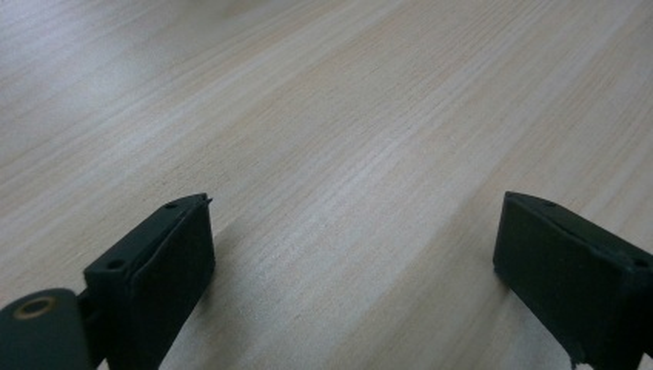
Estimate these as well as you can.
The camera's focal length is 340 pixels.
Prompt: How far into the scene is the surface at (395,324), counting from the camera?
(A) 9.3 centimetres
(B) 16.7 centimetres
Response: A

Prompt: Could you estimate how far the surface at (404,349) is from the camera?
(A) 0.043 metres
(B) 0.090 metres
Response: B

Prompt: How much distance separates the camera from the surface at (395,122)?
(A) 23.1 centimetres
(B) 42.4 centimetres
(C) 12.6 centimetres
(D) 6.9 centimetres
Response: C

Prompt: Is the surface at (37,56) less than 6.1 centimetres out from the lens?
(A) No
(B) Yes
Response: A

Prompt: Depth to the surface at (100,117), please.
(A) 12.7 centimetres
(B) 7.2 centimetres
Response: A

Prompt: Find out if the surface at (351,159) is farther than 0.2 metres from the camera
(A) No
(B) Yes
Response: A

